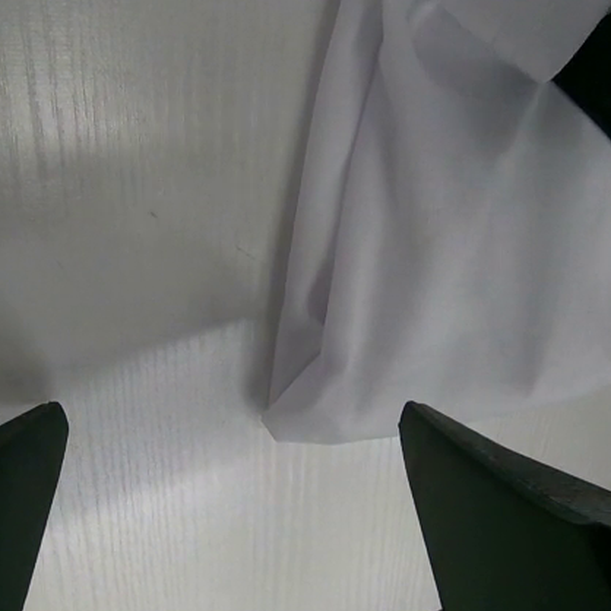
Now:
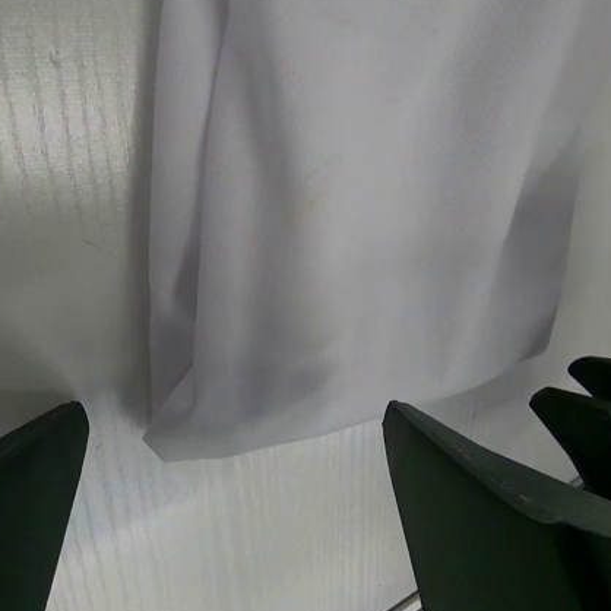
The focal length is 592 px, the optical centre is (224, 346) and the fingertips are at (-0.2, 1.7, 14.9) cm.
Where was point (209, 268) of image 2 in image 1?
[340, 280]
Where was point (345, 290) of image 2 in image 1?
[455, 307]
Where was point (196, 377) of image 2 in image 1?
[321, 371]
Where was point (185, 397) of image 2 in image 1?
[308, 388]
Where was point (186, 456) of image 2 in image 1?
[297, 439]
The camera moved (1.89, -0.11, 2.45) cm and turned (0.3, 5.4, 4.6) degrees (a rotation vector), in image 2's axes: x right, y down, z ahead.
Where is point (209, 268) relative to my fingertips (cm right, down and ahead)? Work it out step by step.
In image 1: (340, 280)
Lens distortion: small
Without the rotation = (340, 280) rotated by (-0.3, -5.4, -4.6) degrees = (278, 277)
Disparity in x = 278 - 209 = 69 px
Pixels from centre = 278 - 224 = 54 px
Depth = (focal length * move right - pixels from centre * move ahead) / disparity = (592 * 1.89 - 54 * 2.45) / 69 = (1118.88 - 132.3) / 69 = 986.58 / 69 = 14.3 cm
Right of the camera = (x - centre x) * depth / focal length = (209 - 224) * 14.3 / 592 = -0.4 cm
Down from the camera = (y - centre y) * depth / focal length = (268 - 346) * 14.3 / 592 = -1.9 cm
Offset = (right, down, depth) - fingertips = (-0.4, -1.9, 14.3) - (-0.2, 1.7, 14.9) = (-0.2, -3.6, -0.6) cm
Would closing now pinch that exact spot? no
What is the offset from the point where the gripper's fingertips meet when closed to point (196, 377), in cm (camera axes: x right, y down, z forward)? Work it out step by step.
In image 1: (321, 371)
Lens distortion: small
Without the rotation = (321, 371) rotated by (-0.3, -5.4, -4.6) degrees = (266, 368)
Disparity in x = 266 - 196 = 70 px
Pixels from centre = 266 - 224 = 42 px
Depth = (focal length * move right - pixels from centre * move ahead) / disparity = (592 * 1.89 - 42 * 2.45) / 70 = (1118.88 - 102.9) / 70 = 1015.98 / 70 = 14.5 cm
Right of the camera = (x - centre x) * depth / focal length = (196 - 224) * 14.5 / 592 = -0.7 cm
Down from the camera = (y - centre y) * depth / focal length = (377 - 346) * 14.5 / 592 = 0.8 cm
Offset = (right, down, depth) - fingertips = (-0.7, 0.8, 14.5) - (-0.2, 1.7, 14.9) = (-0.5, -0.9, -0.4) cm
Would closing now pinch that exact spot? maybe
